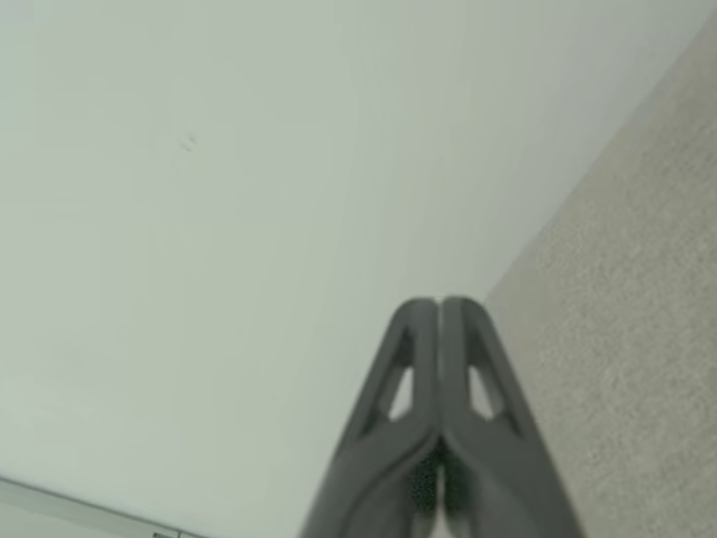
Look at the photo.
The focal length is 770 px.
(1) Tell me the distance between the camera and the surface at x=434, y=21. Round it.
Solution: ~62 cm
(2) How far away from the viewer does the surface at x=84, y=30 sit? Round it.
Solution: ~67 cm
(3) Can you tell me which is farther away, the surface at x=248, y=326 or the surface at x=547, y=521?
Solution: the surface at x=248, y=326
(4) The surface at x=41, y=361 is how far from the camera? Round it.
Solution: ~94 cm
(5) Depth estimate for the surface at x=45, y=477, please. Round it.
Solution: ~108 cm
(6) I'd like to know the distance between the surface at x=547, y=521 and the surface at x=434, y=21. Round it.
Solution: ~59 cm
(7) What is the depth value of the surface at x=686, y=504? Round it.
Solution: ~24 cm
